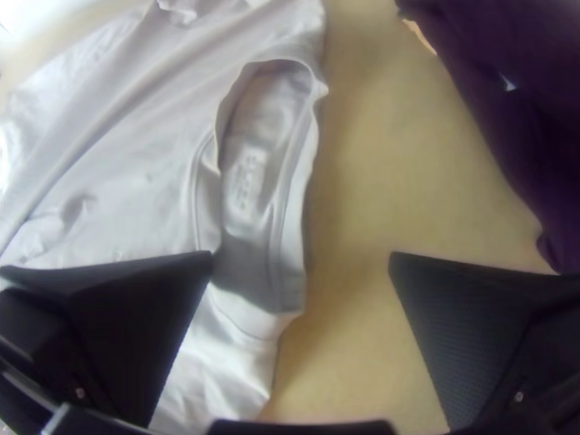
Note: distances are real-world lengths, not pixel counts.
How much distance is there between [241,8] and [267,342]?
11.98 inches

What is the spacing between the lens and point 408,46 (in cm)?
20.2

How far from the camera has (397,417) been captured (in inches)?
6.53

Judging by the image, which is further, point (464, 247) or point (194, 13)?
point (194, 13)

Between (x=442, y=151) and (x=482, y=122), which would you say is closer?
(x=482, y=122)

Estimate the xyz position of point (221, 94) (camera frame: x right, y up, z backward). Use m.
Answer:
(-0.060, 0.104, -0.224)

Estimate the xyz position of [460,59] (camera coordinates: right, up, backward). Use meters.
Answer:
(0.121, 0.109, -0.154)

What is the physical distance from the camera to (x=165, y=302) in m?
0.072

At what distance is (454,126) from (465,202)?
0.060 m

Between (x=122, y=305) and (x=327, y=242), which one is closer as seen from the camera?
(x=122, y=305)

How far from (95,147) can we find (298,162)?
218 mm

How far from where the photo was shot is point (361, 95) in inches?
7.99

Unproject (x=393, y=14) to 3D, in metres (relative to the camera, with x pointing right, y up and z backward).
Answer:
(0.098, 0.191, -0.208)

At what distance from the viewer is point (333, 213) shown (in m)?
0.195

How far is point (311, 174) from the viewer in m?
0.201

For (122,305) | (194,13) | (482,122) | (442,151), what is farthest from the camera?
(194,13)

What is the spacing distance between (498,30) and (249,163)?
0.203m

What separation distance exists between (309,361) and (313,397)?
0.032 metres

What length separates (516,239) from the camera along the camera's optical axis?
0.550ft

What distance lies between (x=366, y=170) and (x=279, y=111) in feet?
0.266

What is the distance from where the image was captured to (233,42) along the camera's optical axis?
231mm

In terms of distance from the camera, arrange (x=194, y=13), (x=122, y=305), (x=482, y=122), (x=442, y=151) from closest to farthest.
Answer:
(x=122, y=305) → (x=482, y=122) → (x=442, y=151) → (x=194, y=13)

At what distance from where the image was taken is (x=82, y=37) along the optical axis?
11.51 inches
